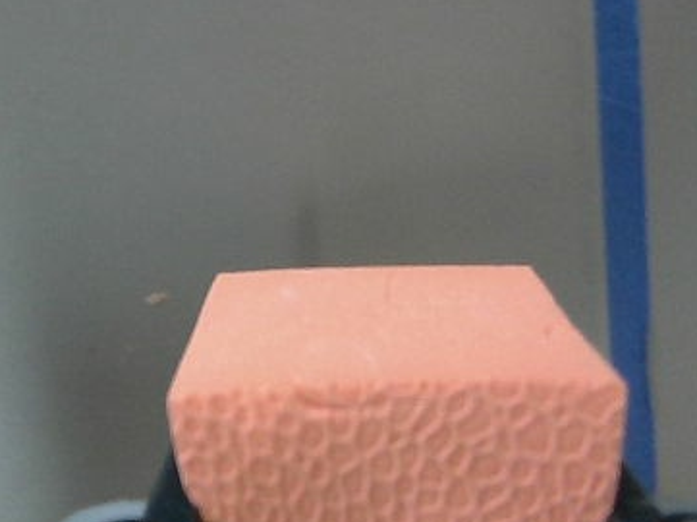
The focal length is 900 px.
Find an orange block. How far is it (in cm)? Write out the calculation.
Pixel: (396, 437)
Endpoints: (184, 485), (614, 485)
Size in the image = 614 - 184 = 430 px
True size ≈ 5.7 cm
Distance from the camera = focal length · true size / size in the image = 900 · 5.7 / 430 = 11.9 cm
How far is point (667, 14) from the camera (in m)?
0.204
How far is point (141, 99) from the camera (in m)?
0.208
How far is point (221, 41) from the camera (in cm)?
20.6
